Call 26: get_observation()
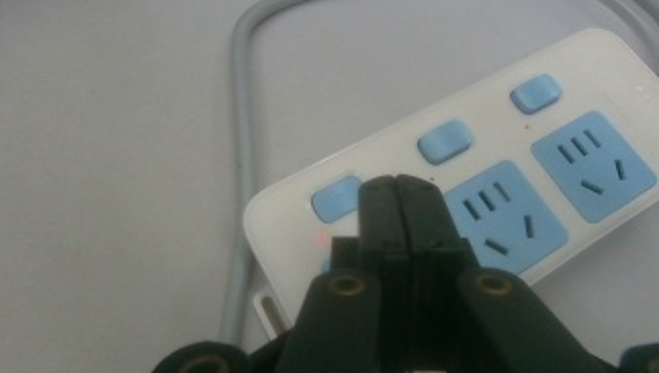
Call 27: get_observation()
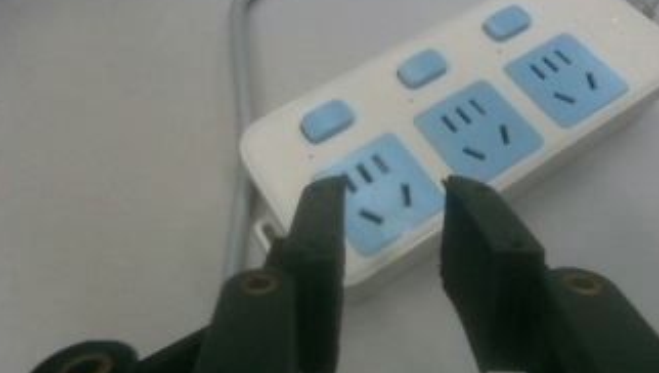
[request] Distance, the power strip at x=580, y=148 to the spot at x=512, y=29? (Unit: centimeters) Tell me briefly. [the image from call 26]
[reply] About 8.7 cm apart.
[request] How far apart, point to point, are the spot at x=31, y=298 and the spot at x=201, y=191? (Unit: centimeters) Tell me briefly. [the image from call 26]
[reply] approx 6.9 cm
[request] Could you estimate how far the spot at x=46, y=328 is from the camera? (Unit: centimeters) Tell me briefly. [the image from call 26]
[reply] Roughly 16.1 cm from the viewpoint.
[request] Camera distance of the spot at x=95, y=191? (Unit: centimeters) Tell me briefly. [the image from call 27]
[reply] About 19.1 cm.
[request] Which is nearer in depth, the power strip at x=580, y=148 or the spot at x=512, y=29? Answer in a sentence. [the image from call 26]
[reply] The power strip at x=580, y=148 is closer.
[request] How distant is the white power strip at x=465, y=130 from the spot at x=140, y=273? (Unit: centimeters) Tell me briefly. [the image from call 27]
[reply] Approximately 13.2 cm.
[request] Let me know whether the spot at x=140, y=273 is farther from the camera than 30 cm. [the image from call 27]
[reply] No
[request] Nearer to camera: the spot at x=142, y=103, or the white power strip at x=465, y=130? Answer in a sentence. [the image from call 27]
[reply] It's the white power strip at x=465, y=130.
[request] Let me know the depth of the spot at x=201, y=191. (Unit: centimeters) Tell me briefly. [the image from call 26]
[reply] Around 18.1 cm.
